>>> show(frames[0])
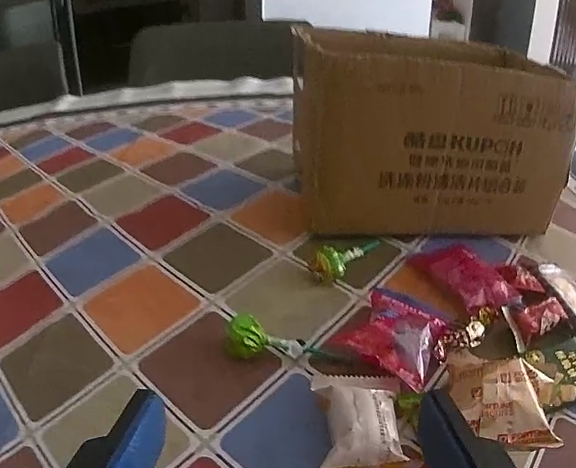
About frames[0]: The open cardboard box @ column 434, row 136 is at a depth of 31.2 centimetres.
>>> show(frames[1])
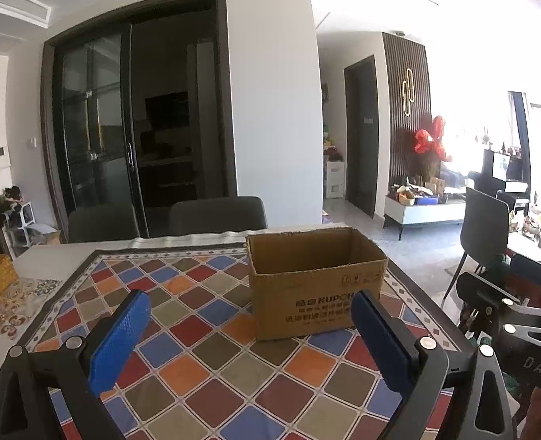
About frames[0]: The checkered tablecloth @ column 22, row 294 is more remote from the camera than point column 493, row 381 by 10.4 centimetres.
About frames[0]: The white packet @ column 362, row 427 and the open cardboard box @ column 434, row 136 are 21.6 centimetres apart.
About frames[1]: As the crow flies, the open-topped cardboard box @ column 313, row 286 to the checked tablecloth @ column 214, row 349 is 21.0 centimetres.
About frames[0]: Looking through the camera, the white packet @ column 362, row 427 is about 19.1 centimetres away.
